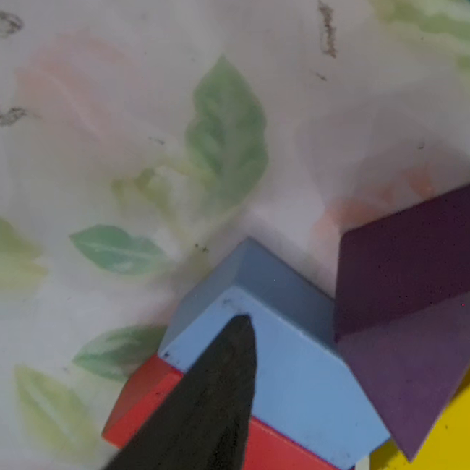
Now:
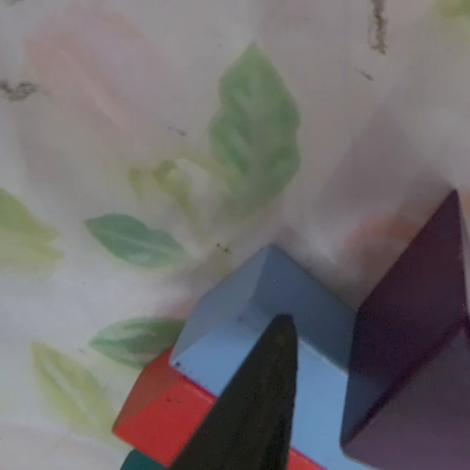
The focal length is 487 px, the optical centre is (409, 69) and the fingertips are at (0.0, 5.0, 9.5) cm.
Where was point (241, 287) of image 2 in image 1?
[221, 283]
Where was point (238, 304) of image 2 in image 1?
[220, 292]
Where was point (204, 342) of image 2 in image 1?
[185, 337]
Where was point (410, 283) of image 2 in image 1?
[371, 255]
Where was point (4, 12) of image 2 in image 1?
out of view
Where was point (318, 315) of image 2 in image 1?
[294, 302]
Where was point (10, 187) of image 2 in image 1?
out of view
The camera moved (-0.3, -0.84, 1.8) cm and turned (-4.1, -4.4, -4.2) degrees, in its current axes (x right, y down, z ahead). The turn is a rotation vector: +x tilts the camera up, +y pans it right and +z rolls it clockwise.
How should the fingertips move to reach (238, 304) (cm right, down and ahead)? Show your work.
Same point in image 1: (220, 292)
Lens distortion: small
Without the rotation = (220, 292) rotated by (4.1, 4.4, 4.2) degrees = (253, 234)
Shift in y = 234 - 304 = -70 px
Pixels from centre = 234 - 69 = 165 px
Depth = (focal length * move down - pixels from centre * move ahead) / shift = (487 * (-0.84) - 165 * 1.8) / (-70) = (-409.08 - 297) / (-70) = -706.08 / (-70) = 10.1 cm
Right of the camera ≈ -3.5 cm
Down from the camera ≈ 4.6 cm
Offset = (right, down, depth) - fingertips = (-3.5, 4.6, 10.1) - (0.0, 5.0, 9.5) = (-3.5, -0.4, 0.6) cm
Would closing now pinch that exact spot? maybe
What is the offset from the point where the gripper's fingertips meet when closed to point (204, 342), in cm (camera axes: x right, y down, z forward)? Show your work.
Same point in image 1: (185, 337)
Lens distortion: small
Without the rotation = (185, 337) rotated by (4.1, 4.4, 4.2) degrees = (219, 271)
Shift in y = 271 - 342 = -71 px
Pixels from centre = 271 - 69 = 202 px
Depth = (focal length * move down - pixels from centre * move ahead) / shift = (487 * (-0.84) - 202 * 1.8) / (-71) = (-409.08 - 363.6) / (-71) = -772.68 / (-71) = 10.9 cm
Right of the camera ≈ -4.6 cm
Down from the camera ≈ 5.7 cm
Offset = (right, down, depth) - fingertips = (-4.6, 5.7, 10.9) - (0.0, 5.0, 9.5) = (-4.6, 0.7, 1.4) cm
Would closing now pinch that exact spot? maybe
